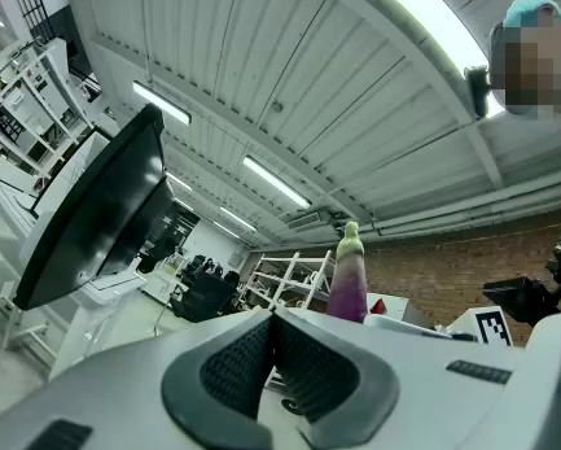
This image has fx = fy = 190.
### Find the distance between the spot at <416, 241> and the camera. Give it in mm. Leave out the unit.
2337

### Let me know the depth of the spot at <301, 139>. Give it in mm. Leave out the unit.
2426

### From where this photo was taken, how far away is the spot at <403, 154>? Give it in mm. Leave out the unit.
1888

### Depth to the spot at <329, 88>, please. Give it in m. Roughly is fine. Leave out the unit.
1.64

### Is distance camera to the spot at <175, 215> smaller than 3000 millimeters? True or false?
false

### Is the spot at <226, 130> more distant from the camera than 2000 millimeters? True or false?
true

